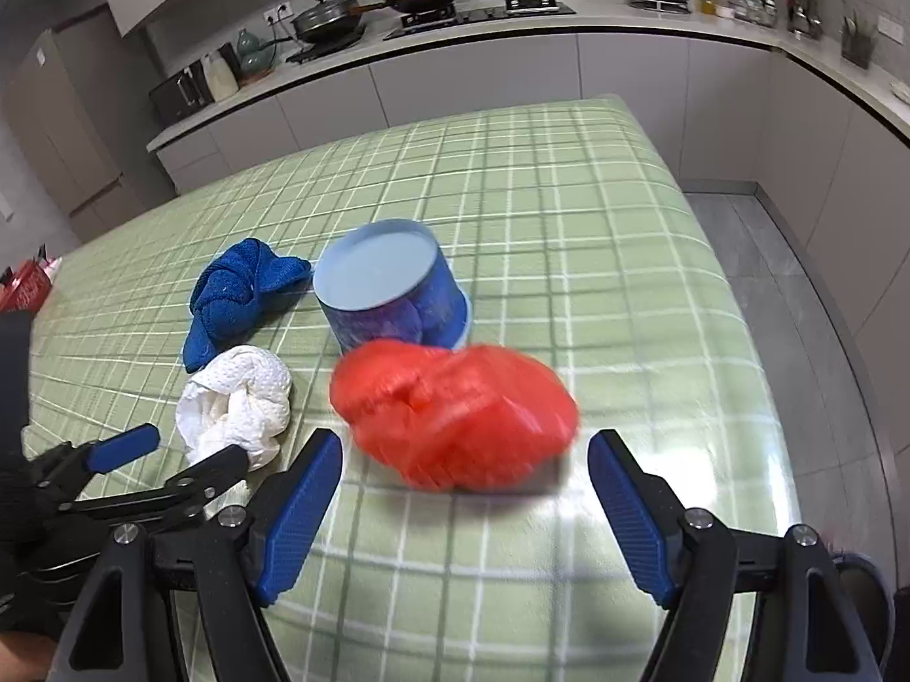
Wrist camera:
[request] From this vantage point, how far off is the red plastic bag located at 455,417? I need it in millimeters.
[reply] approx. 127 mm
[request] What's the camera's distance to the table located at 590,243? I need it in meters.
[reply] approx. 0.251 m
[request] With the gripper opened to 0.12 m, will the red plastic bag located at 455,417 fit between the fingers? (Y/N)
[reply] Y
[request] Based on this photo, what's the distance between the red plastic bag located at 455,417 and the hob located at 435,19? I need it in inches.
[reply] approx. 68.7 in
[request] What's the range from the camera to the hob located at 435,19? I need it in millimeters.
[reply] approx. 1288 mm
